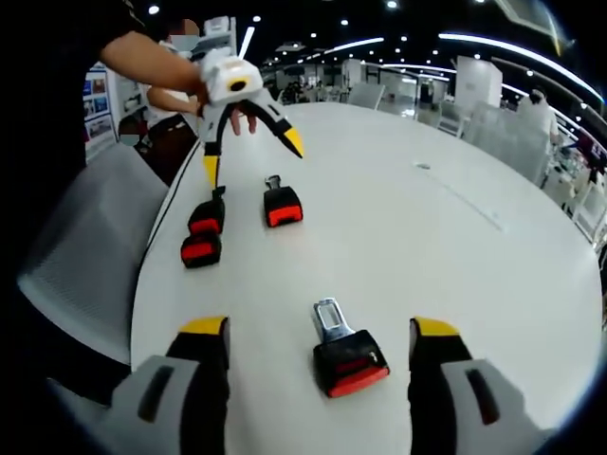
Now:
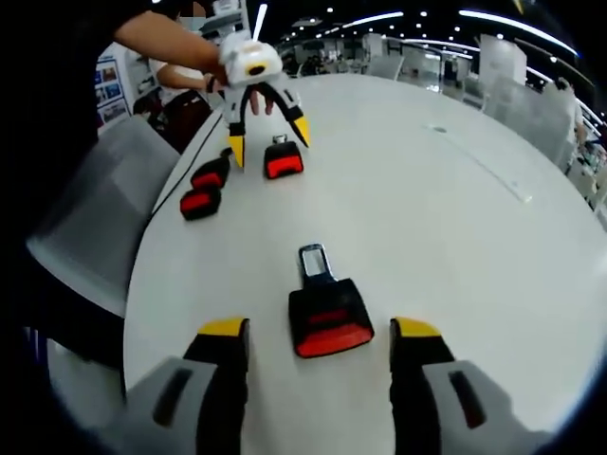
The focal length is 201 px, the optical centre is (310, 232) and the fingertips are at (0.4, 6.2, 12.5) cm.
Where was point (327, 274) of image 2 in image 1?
[343, 326]
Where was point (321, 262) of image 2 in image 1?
[335, 315]
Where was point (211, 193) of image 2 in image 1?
[212, 242]
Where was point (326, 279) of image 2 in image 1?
[343, 331]
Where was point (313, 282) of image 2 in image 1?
[331, 334]
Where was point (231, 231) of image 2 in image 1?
[236, 281]
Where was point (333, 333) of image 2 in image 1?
[356, 377]
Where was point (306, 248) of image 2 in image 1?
[320, 303]
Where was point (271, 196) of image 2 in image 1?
[274, 247]
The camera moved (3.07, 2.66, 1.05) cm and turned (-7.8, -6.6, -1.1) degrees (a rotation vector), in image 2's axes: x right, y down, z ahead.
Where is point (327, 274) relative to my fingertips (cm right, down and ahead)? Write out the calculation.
In image 1: (343, 326)
Lens distortion: too large to triangulate
Estimated depth ≈ 14.3 cm
Right of the camera = (x − centre x) × depth / focal length = (327 − 310) × 14.3 / 201 = 1.2 cm
Down from the camera = (y − centre y) × depth / focal length = (274 − 232) × 14.3 / 201 = 3.0 cm
From the fingertips = (right, down, depth) − fingertips = (1.2, 3.0, 14.3) − (0.4, 6.2, 12.5) = (0.8, -3.2, 1.8) cm
Would closing now pinch that exact spot? no
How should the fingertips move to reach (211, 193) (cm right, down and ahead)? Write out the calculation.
In image 1: (212, 242)
Lens distortion: too large to triangulate
Estimated depth ≈ 21.9 cm
Right of the camera ≈ -12.1 cm
Down from the camera ≈ -4.6 cm
From the fingertips = (right, down, depth) − fingertips = (-12.1, -4.6, 21.9) − (0.4, 6.2, 12.5) = (-12.5, -10.8, 9.4) cm
Would closing now pinch that exact spot? no
